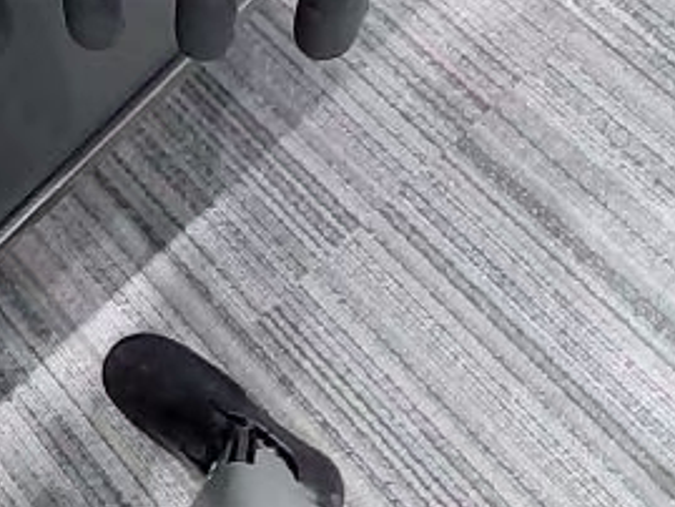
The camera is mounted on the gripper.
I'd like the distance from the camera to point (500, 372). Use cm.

59.6 centimeters, roughly.

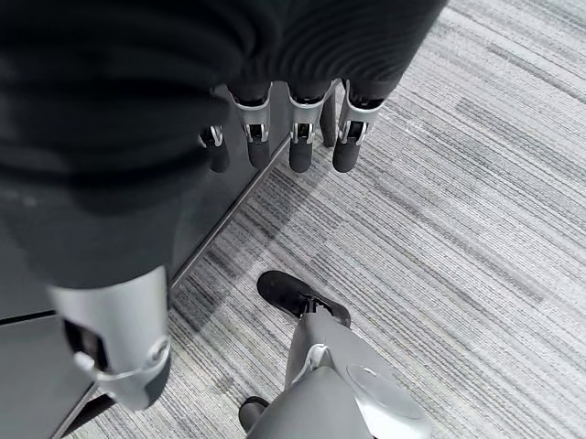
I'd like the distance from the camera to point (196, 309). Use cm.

61.4 centimeters, roughly.

